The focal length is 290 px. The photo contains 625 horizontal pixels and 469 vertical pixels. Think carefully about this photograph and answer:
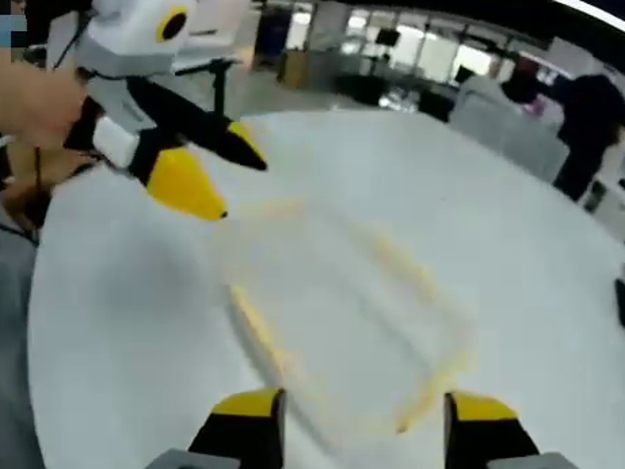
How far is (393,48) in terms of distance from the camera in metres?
4.05

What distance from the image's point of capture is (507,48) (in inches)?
130.10

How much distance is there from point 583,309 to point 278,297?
1.312ft

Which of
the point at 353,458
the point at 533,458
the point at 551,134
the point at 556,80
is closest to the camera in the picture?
the point at 533,458

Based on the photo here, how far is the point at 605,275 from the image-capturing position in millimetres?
326

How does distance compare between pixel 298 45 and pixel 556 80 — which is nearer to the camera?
pixel 556 80

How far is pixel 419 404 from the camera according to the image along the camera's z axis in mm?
171

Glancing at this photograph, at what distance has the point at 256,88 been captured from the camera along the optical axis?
14.225ft

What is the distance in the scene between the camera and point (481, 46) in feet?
11.75

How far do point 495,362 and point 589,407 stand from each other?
135 mm

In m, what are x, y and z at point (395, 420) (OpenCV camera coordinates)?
(0.053, 0.128, 0.162)

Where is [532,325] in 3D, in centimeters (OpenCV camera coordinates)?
(23.3, 9.4, 23.2)

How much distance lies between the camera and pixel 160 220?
31.5 cm

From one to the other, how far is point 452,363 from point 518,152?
93.8cm

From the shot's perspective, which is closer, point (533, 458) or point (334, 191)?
point (533, 458)

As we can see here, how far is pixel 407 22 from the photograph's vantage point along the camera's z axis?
4141 millimetres

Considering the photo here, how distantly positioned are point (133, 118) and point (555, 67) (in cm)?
336.2

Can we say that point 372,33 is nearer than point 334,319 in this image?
No

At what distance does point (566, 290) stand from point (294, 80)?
521.2 centimetres

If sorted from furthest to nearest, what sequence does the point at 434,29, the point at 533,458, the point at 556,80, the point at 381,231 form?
the point at 434,29, the point at 556,80, the point at 381,231, the point at 533,458

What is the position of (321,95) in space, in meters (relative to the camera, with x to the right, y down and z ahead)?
(0.082, -2.368, 4.516)

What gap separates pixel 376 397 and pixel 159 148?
21.2 cm

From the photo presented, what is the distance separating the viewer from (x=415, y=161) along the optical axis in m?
0.54
